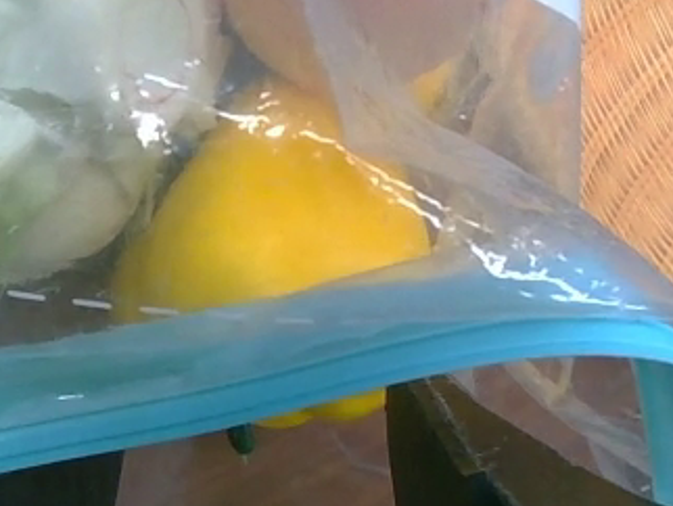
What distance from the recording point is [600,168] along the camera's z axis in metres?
0.35

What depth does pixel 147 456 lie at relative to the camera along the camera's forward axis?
21.7cm

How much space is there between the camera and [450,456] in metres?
0.10

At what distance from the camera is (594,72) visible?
0.36 meters

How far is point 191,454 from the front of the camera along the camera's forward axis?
8.84 inches

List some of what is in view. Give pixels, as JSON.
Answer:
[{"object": "yellow bell pepper", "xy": [270, 235]}]

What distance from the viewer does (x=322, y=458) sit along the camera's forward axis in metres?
0.25

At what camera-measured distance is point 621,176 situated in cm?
36.4
